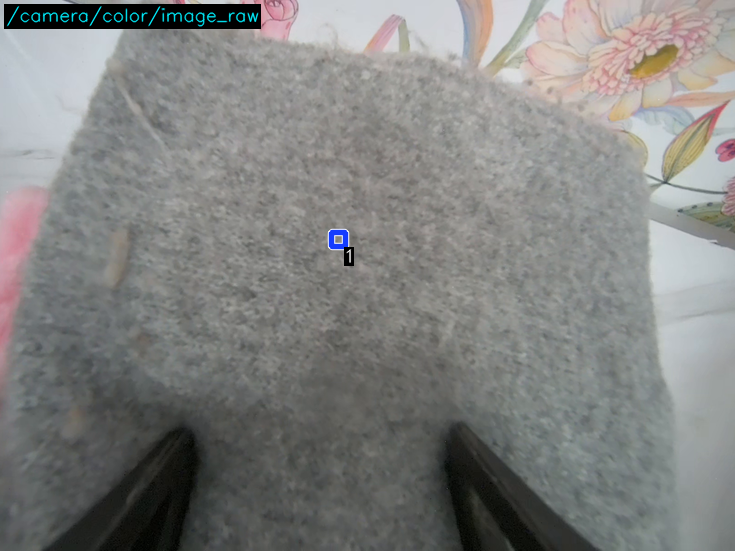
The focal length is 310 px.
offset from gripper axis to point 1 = right 5 millimetres; up 48 millimetres
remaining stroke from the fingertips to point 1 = 37 millimetres
